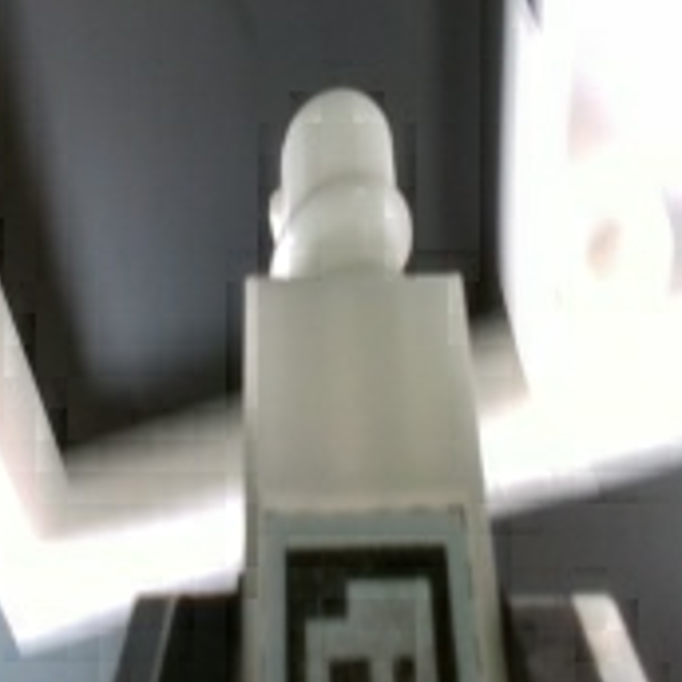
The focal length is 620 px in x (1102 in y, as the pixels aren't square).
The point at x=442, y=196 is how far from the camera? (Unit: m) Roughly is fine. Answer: about 0.22 m
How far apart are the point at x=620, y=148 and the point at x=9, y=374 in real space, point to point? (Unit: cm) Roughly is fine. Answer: about 22 cm
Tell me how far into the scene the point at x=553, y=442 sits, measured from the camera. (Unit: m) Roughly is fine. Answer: about 0.22 m
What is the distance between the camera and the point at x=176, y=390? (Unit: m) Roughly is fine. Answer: about 0.25 m
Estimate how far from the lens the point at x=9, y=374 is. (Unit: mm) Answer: about 221 mm
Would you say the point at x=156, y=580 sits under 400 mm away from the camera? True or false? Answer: true
